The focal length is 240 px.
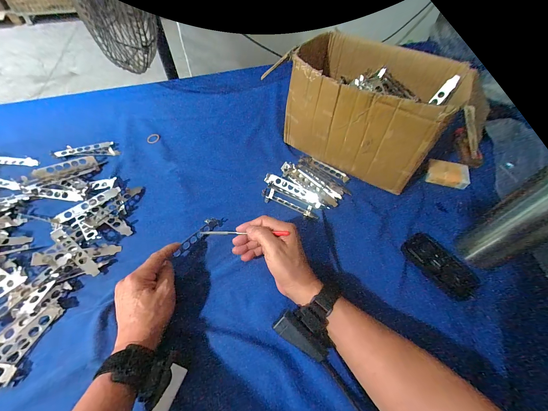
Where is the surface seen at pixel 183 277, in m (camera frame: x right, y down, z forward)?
(-0.143, 0.115, 0.375)

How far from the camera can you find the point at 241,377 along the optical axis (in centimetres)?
31.3

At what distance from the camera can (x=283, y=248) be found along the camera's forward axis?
31.7 centimetres

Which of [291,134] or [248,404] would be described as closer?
[248,404]

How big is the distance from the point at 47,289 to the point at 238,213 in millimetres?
313

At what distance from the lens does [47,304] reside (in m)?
0.350

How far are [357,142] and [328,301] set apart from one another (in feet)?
0.963

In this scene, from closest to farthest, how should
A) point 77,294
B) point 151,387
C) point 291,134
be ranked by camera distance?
point 151,387 → point 77,294 → point 291,134

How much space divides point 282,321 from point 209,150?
0.426m

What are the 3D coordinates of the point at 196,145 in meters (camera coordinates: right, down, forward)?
(-0.191, -0.148, 0.583)

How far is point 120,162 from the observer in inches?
21.45

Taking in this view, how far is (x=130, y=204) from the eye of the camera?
469mm

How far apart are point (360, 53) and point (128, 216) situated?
59.2 cm

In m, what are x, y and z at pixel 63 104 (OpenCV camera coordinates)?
(-0.597, -0.286, 0.670)

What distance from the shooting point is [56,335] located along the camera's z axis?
330mm

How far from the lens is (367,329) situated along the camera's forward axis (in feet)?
0.941

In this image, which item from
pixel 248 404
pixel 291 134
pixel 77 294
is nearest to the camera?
pixel 248 404

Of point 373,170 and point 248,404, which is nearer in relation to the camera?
point 248,404

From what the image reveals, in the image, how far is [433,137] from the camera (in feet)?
1.224

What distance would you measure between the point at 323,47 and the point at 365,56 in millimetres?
99

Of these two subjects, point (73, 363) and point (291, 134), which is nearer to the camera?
point (73, 363)

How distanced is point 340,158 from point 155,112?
522mm

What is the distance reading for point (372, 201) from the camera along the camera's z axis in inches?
19.06
